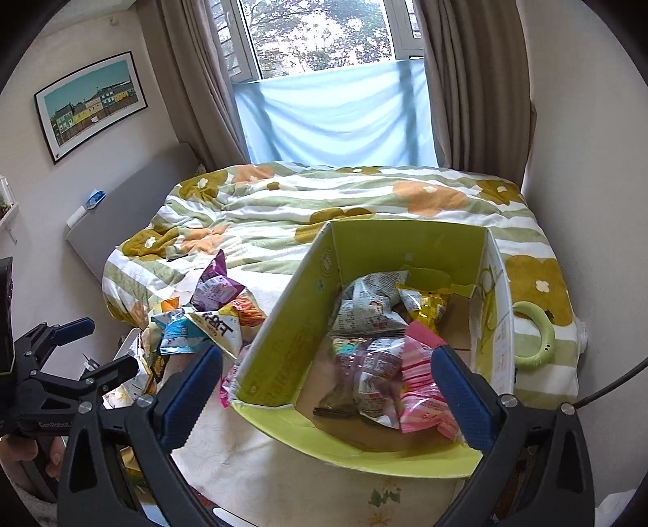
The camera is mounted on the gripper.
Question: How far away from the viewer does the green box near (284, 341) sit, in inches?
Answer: Approximately 11.5 in.

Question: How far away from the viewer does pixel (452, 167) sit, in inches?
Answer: Approximately 45.5 in.

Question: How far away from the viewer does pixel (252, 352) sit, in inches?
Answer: Approximately 9.7 in.

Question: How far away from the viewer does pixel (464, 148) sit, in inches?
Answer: Approximately 41.1 in.

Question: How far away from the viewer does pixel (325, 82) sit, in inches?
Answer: Approximately 45.2 in.

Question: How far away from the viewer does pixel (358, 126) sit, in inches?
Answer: Approximately 51.6 in.

